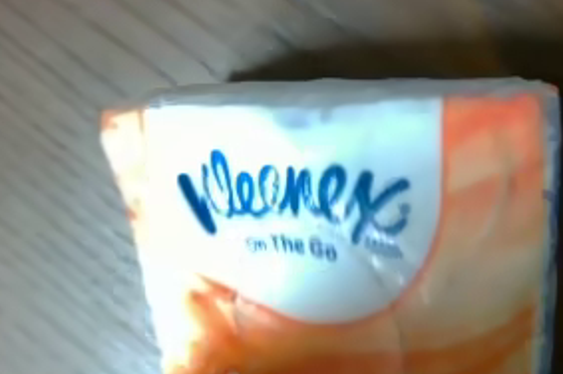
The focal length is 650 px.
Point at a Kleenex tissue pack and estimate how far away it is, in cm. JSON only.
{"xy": [347, 355], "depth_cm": 7.0}
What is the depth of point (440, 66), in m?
0.089
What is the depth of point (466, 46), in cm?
8.7
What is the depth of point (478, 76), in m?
0.088
